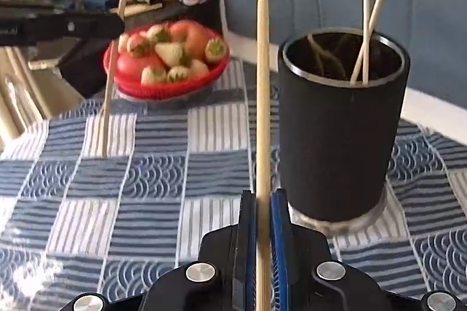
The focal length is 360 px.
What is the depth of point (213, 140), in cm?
45.2
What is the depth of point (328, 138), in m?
0.270
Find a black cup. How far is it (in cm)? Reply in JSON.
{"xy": [339, 132], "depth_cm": 26.3}
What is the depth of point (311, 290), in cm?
7.6
